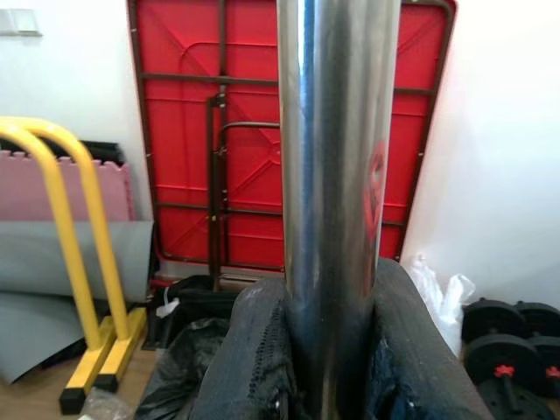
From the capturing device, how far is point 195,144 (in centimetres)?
113.3

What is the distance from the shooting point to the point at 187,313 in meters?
0.970

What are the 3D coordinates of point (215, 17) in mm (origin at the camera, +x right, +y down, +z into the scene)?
(-182, -523, 979)

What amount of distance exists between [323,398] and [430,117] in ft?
3.627

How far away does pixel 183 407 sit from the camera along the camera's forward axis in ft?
2.575

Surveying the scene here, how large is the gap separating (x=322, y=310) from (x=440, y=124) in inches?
46.31

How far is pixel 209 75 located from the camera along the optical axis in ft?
3.417

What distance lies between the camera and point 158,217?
1.250 m

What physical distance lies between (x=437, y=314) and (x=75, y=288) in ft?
3.565

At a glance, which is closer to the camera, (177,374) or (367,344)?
(367,344)

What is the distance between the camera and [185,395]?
2.673 ft

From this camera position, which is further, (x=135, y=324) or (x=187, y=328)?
(x=135, y=324)

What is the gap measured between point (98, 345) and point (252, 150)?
77.7 cm

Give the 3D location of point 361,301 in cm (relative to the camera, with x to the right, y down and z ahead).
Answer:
(1.6, 1.8, 6.9)

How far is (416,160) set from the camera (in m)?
1.103

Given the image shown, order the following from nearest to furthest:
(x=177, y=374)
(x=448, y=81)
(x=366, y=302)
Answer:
(x=366, y=302), (x=177, y=374), (x=448, y=81)

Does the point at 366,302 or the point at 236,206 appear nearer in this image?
the point at 366,302

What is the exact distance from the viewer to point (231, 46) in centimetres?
100.6

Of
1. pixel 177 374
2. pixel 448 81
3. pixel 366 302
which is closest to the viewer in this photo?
pixel 366 302

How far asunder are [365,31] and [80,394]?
3.970 feet

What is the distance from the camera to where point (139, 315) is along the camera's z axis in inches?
49.50

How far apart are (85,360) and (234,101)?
0.902 m

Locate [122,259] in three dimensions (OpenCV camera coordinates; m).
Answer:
(-0.492, 0.164, 1.100)
